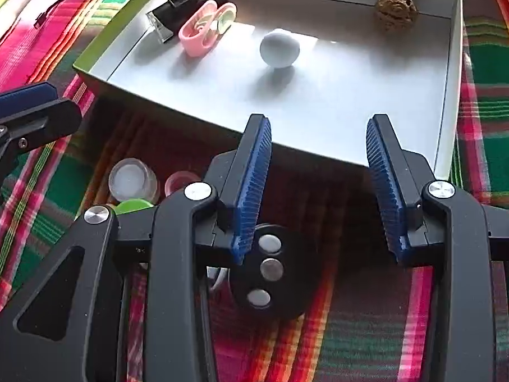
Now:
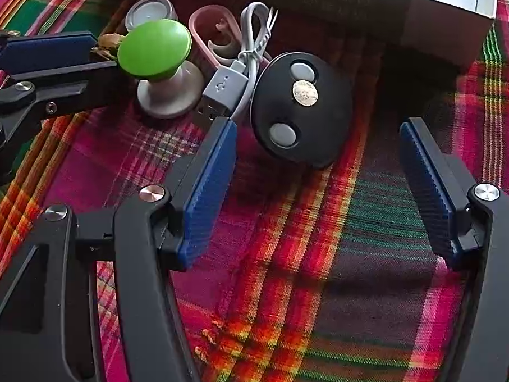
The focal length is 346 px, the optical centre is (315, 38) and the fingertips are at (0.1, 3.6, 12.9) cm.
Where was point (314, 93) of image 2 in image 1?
[280, 269]
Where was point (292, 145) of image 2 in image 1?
[267, 305]
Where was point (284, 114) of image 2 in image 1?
[257, 283]
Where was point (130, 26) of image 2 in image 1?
[113, 189]
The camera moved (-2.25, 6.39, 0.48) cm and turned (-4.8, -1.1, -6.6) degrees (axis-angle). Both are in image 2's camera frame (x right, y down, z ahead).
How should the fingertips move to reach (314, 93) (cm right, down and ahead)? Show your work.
In image 1: (280, 269)
Lens distortion: too large to triangulate
Depth by eye ≈ 12.9 cm
Right of the camera = (x - centre x) * depth / focal length = (314 - 315) * 12.9 / 346 = 0.0 cm
Down from the camera = (y - centre y) * depth / focal length = (93 - 38) * 12.9 / 346 = 2.1 cm
Offset = (right, down, depth) - fingertips = (0.0, 2.1, 12.9) - (0.1, 3.6, 12.9) = (-0.1, -1.5, 0.0) cm
If I closed now, would that point be between the fingertips? maybe
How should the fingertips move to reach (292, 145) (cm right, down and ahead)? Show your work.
In image 1: (267, 305)
Lens distortion: too large to triangulate
Depth by eye ≈ 12.1 cm
Right of the camera ≈ -0.8 cm
Down from the camera ≈ 3.9 cm
Offset = (right, down, depth) - fingertips = (-0.8, 3.9, 12.1) - (0.1, 3.6, 12.9) = (-0.9, 0.3, -0.8) cm
If I closed now, would that point be between the fingertips? yes
